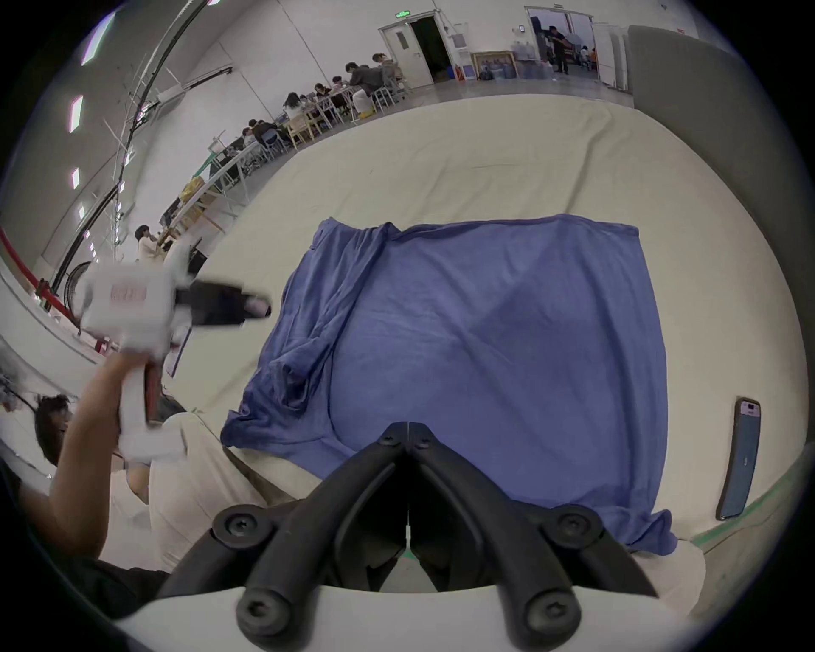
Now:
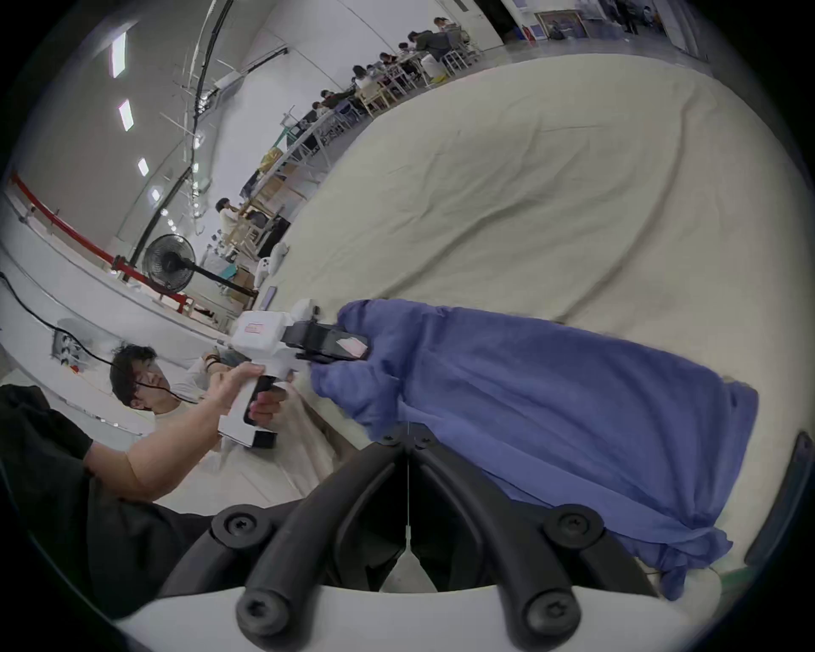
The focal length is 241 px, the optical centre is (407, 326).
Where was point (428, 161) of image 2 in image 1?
[340, 200]
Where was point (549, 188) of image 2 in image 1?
[447, 225]
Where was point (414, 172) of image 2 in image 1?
[325, 211]
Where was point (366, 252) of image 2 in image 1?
[276, 291]
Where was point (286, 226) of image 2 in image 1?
[202, 260]
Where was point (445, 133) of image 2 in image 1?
[358, 172]
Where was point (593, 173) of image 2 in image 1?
[491, 209]
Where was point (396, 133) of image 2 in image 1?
[314, 170]
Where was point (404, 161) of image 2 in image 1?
[318, 199]
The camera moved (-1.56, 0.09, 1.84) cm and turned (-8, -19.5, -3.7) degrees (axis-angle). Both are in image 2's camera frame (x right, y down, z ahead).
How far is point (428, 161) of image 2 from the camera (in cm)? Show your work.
In image 1: (340, 200)
Lens distortion: too large to triangulate
Depth by eye ≈ 48.0 cm
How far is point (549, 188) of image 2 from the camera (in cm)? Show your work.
In image 1: (447, 225)
Lens distortion: too large to triangulate
Depth by eye ≈ 26.5 cm
